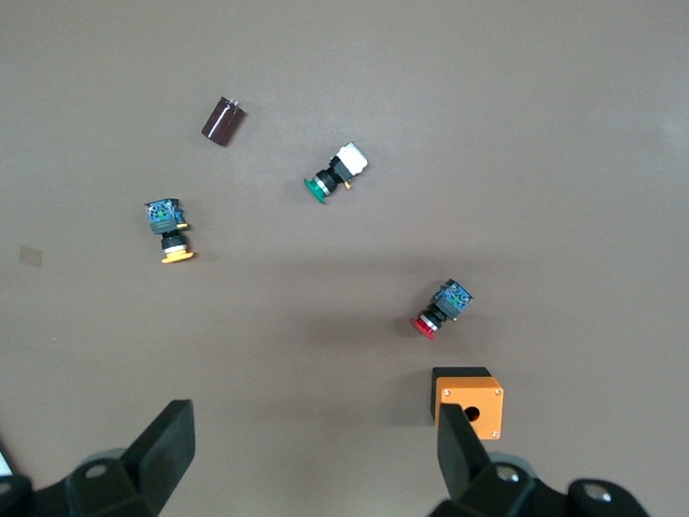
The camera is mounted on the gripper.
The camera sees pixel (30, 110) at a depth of 51.9 centimetres.
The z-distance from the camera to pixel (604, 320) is 56.5 centimetres.
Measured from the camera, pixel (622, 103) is 51.7 centimetres away.
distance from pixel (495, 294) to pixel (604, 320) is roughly 15.7 centimetres
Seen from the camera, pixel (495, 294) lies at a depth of 55.9 centimetres.
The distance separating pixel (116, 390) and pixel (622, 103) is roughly 77.5 centimetres.
